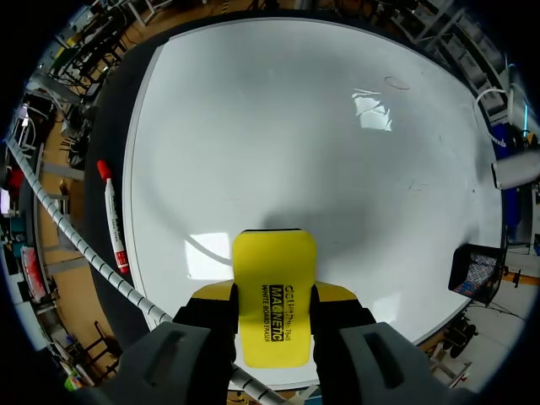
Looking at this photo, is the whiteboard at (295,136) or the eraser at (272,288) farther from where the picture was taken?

The whiteboard is the more distant one.

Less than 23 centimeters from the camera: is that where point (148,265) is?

yes

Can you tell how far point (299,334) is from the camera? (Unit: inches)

About 4 inches from the camera.

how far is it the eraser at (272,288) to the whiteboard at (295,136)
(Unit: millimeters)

They're about 137 millimeters apart.

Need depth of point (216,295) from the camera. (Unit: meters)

Its depth is about 0.08 meters.

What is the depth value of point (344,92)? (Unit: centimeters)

I'd estimate 17 centimeters.

